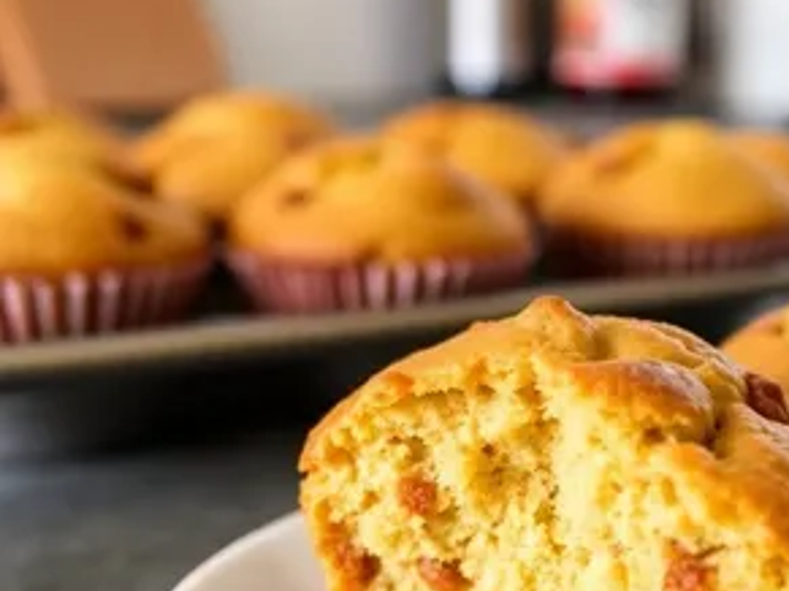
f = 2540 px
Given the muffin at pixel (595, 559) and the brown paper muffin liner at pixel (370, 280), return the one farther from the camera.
The brown paper muffin liner.

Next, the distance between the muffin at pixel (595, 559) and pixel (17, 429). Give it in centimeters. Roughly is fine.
17 cm.

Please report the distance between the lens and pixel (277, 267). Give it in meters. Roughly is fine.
0.53 m.

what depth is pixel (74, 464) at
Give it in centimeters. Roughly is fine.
49 cm.

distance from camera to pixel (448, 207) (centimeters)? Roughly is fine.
54 cm.

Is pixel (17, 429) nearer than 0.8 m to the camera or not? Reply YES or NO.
YES.

